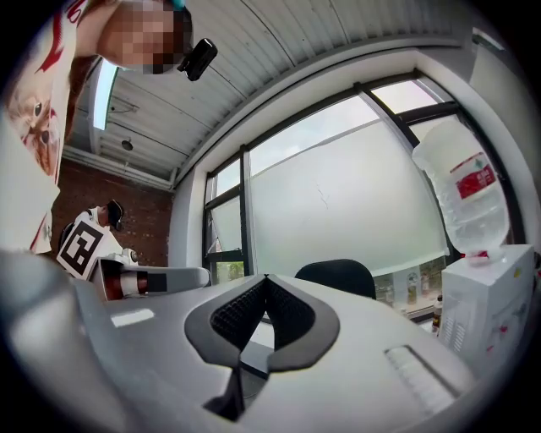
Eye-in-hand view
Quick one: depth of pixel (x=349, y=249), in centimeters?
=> It's 79.1 cm away.
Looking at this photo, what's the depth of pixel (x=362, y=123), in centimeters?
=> 86.0 cm or so.
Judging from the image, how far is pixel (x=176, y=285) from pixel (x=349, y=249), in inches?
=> Around 38.1 in.
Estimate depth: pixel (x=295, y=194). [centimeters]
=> It's 113.5 cm away.
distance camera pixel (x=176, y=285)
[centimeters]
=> Pixel (x=176, y=285) sits about 11.3 cm away.
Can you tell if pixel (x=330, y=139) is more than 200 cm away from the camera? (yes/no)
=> No.
